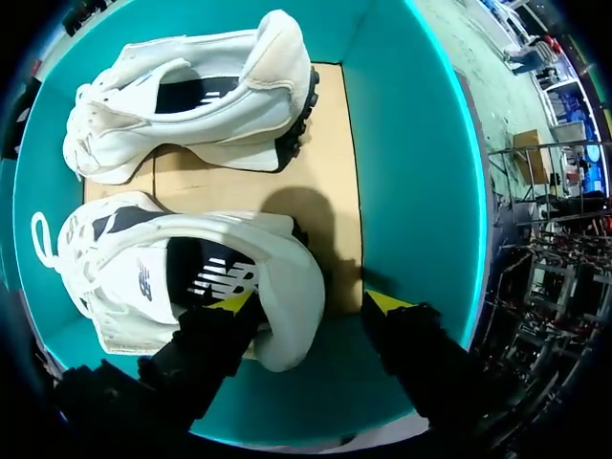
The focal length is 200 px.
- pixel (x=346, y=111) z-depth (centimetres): 19.1
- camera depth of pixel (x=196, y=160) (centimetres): 16.9
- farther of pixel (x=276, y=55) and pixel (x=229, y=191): pixel (x=229, y=191)
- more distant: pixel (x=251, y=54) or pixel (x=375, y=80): pixel (x=375, y=80)
